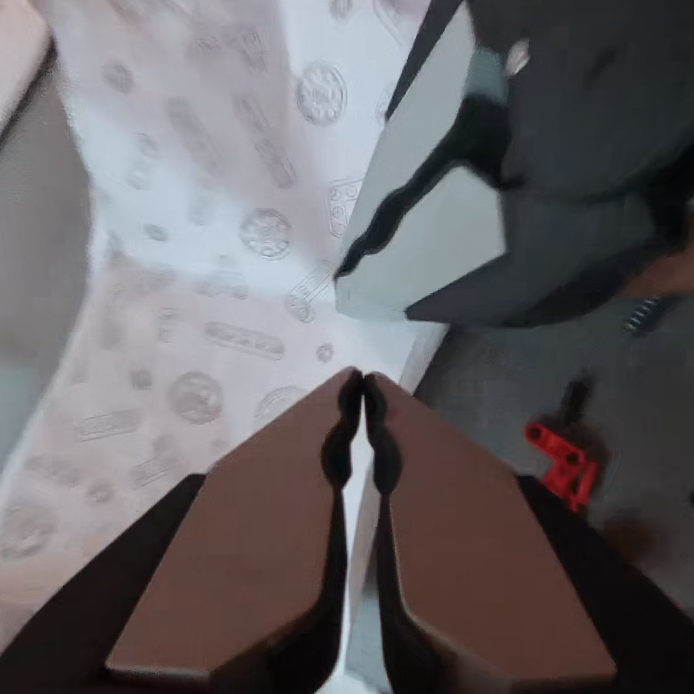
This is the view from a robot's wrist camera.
[INFO] point 641,56 depth estimate (meters): 0.083
[INFO] depth reading for point 603,41 (meters): 0.090
[INFO] point 222,115 observed depth (meters): 0.202
[INFO] straight-line distance point 421,408 to point 426,269 (meters): 0.039
[INFO] d(point 641,56, point 537,582) (meters): 0.077
[INFO] camera depth of point 426,269 (meters): 0.135
